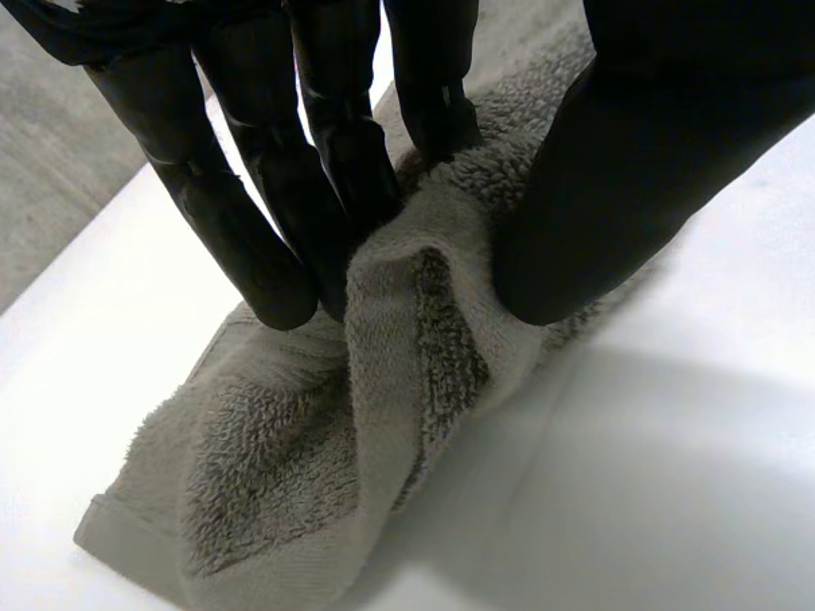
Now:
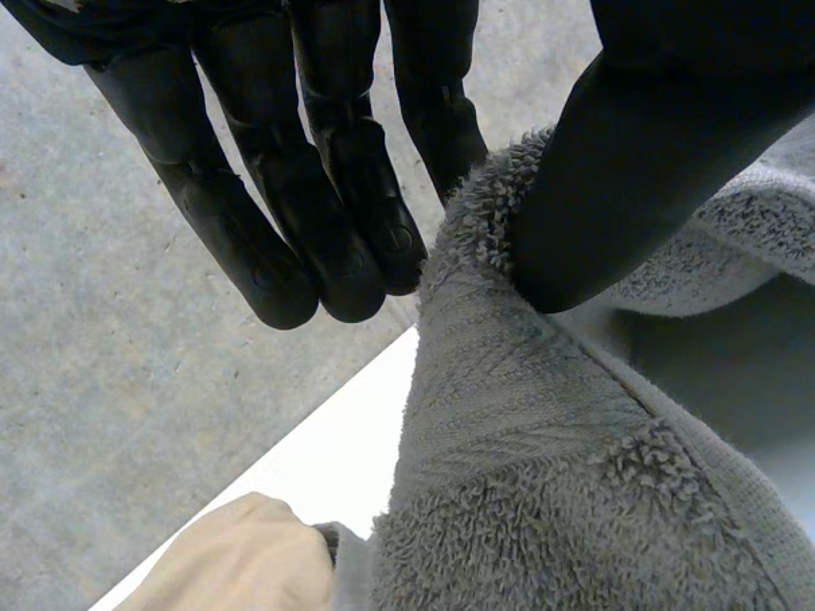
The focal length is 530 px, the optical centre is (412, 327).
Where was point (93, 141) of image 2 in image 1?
out of view
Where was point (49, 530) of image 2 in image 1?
out of view
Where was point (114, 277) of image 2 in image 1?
out of view
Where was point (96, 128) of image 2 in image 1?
out of view
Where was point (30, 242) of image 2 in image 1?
out of view
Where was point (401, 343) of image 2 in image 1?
[89, 235]
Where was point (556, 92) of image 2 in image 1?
out of view
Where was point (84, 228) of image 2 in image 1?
out of view
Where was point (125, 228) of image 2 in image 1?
out of view
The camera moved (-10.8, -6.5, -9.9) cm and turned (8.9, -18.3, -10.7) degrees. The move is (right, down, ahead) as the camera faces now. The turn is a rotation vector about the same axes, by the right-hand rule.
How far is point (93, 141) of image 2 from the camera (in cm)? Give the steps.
Same point in image 1: out of view, so can't triangulate
Depth by eye ≈ 52.0 cm
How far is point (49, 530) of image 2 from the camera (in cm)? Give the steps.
Same point in image 1: out of view, so can't triangulate
Depth by eye ≈ 56.1 cm
